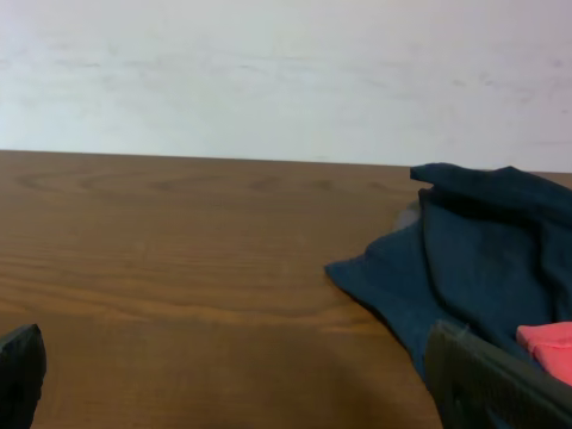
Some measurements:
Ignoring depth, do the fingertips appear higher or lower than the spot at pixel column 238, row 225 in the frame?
lower
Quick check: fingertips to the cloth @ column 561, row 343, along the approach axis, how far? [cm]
13.1 cm
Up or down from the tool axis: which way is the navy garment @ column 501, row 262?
down
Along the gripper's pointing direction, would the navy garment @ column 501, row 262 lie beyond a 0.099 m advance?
yes
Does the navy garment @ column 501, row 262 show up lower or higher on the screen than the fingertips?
higher
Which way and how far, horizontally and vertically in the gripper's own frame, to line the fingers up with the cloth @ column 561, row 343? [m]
0.225 m to the right; 0.119 m down
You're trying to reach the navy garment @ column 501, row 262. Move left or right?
right
